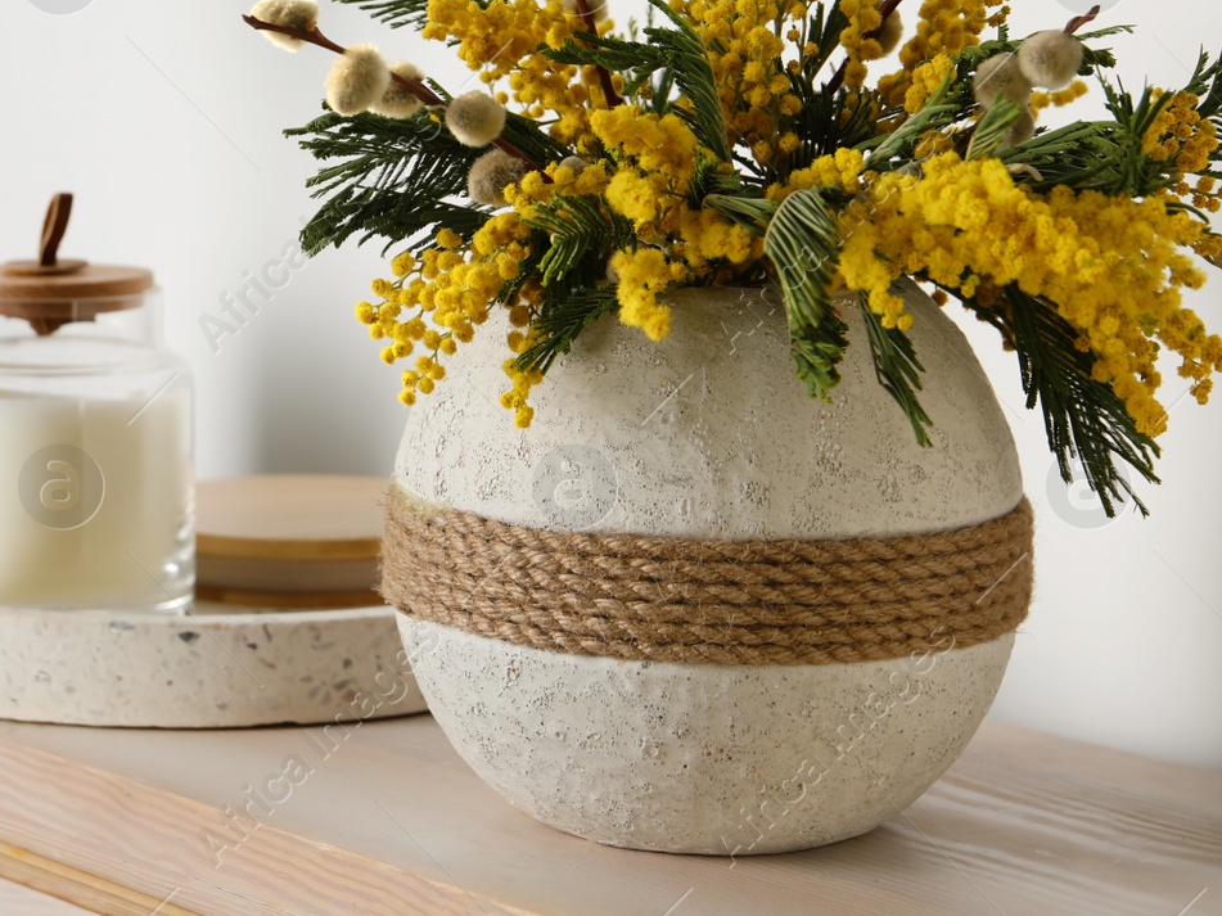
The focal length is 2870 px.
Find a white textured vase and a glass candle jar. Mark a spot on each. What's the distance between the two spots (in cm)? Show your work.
White textured vase: at (712, 481), depth ≈ 77.7 cm
Glass candle jar: at (52, 442), depth ≈ 100.0 cm
Offset in the image plane ≈ 19.9 cm
Depth offset = 100.0 - 77.7 = 22.3 cm
Distance = √(offset in the image plane² + depth offset²) = √(19.9² + 22.3²) = 29.9 cm
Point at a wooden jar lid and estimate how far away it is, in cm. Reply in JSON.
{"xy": [44, 284], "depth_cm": 101.6}
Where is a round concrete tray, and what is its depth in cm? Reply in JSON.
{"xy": [79, 648], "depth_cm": 94.2}
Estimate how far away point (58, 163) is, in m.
1.265
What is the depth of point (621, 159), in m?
0.786
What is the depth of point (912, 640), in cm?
78.4
